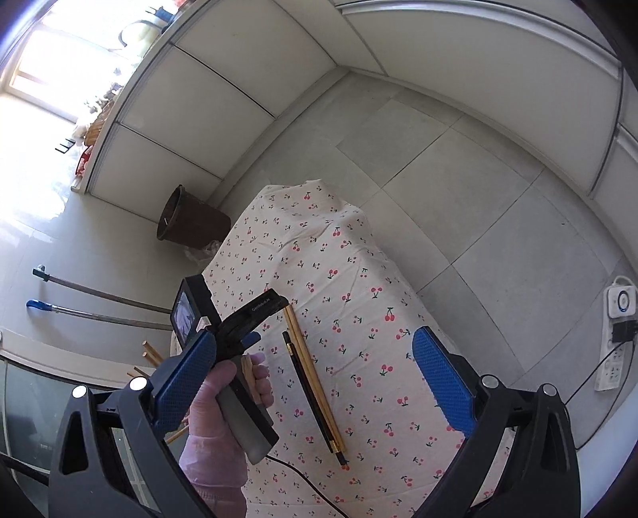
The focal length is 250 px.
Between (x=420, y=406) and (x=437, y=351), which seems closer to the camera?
(x=437, y=351)

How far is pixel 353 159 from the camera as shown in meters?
0.75

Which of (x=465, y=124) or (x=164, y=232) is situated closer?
(x=465, y=124)

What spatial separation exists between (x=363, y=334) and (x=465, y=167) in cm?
50.8

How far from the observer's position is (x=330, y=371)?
30.0cm

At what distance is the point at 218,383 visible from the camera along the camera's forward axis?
19.7cm

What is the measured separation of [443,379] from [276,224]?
39.7cm

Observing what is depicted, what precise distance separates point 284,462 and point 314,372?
17.2 centimetres

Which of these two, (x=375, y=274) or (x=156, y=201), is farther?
(x=156, y=201)

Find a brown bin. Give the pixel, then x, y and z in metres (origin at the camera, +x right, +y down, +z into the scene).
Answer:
(191, 223), at (-0.515, -0.166, 0.933)

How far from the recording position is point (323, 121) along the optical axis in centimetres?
91.8

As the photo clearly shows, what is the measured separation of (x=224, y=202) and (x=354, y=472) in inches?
50.05

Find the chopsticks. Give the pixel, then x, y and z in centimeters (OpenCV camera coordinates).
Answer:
[311,367], at (-0.4, 14.2, 31.7)

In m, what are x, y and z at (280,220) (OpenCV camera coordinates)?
(-0.062, -0.077, 0.436)

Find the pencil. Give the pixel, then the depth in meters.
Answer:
[311, 395], 0.302 meters

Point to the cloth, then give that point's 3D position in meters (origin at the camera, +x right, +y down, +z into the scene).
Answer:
(359, 279), at (0.058, 0.021, 0.317)

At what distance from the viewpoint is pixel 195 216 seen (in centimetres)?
93.8

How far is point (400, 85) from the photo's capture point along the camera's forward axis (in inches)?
28.01

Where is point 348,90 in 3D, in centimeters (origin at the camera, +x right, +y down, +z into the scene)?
(15.1, -77.0, 89.0)

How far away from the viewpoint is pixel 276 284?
400mm

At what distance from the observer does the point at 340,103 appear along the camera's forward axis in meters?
0.89

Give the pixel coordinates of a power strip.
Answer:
(609, 374)
